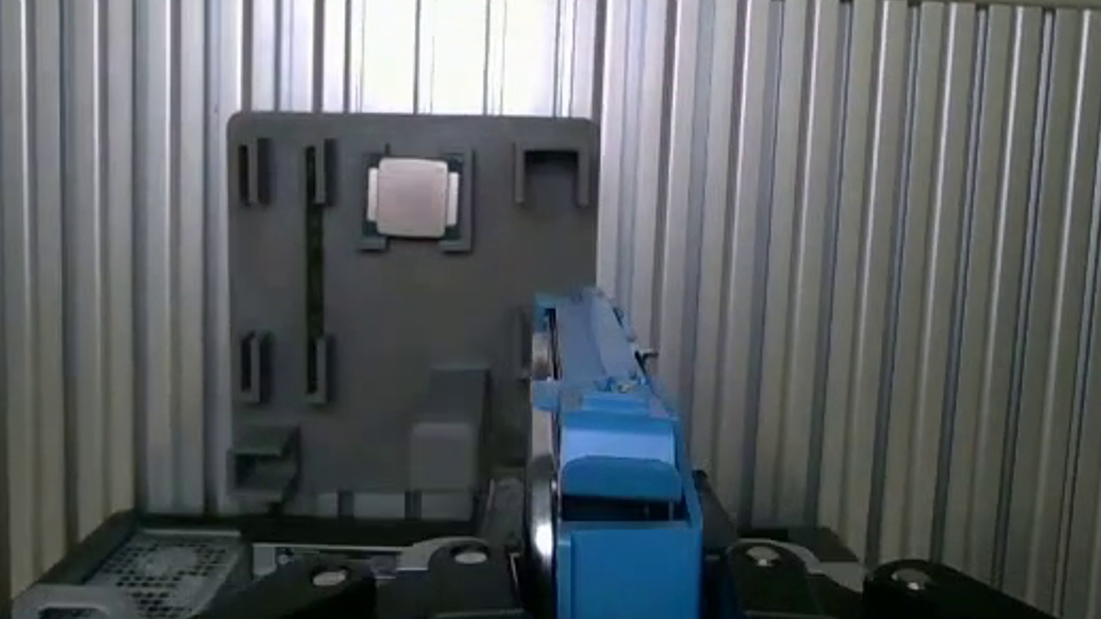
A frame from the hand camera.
Q1. Cropping slivers off the image's upper edge, which object is lost sooner, the disk or the small silver chip near <416, 201>?
1: the disk
2: the small silver chip
A1. 2

Q2. If the small silver chip near <416, 201> rolls and bumps the disk, does the disk get pushed left or right as the camera sees it?
1: left
2: right
A2. 2

Q3. Suppose the gripper picks items starting from the bottom of the frame and working up. Which of the disk or the small silver chip near <416, 201> does it pick second?
1: the small silver chip
2: the disk
A3. 1

Q4. On a slide of this picture viewed from its reverse side, which way from the disk is the small silver chip near <416, 201>, left or right?
1: left
2: right
A4. 2

Q5. At a constant speed, which of the small silver chip near <416, 201> or the disk would the camera reach later if heading straight for it?
1: the disk
2: the small silver chip
A5. 2

